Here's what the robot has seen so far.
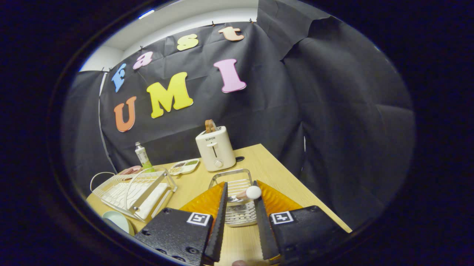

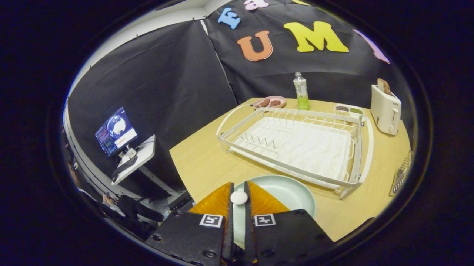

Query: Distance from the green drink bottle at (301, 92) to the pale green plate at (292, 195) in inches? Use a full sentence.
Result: The straight-line distance between the pale green plate at (292, 195) and the green drink bottle at (301, 92) is 19.5 inches.
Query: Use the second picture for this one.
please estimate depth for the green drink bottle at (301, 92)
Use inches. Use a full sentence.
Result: Seen from the camera, the green drink bottle at (301, 92) lies at a depth of 18.4 inches.
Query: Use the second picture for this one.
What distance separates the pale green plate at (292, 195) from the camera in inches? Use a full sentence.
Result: The scene depth at the pale green plate at (292, 195) is 7.6 inches.
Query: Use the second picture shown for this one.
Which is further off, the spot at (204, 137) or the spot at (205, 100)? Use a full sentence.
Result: Checking the spot at (204, 137) against the spot at (205, 100), the farther from the camera turns out to be the spot at (205, 100).
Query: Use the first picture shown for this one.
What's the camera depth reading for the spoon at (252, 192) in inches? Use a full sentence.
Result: The spoon at (252, 192) has a depth from the camera of 3.9 inches.
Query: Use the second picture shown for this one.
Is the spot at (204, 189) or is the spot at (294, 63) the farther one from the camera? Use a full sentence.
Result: Ranking the spot at (204, 189) and the spot at (294, 63) by depth, the farther comes out as the spot at (294, 63).
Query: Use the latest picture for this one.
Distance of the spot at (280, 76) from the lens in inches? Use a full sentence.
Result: The camera sees the spot at (280, 76) at a depth of 27.6 inches.
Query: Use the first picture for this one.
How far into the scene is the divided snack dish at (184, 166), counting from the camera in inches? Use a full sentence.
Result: The distance from the camera to the divided snack dish at (184, 166) is 20.4 inches.
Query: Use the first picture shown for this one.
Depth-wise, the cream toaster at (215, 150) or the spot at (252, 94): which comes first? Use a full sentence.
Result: Of the cream toaster at (215, 150) and the spot at (252, 94), the lower depth value goes to the cream toaster at (215, 150).
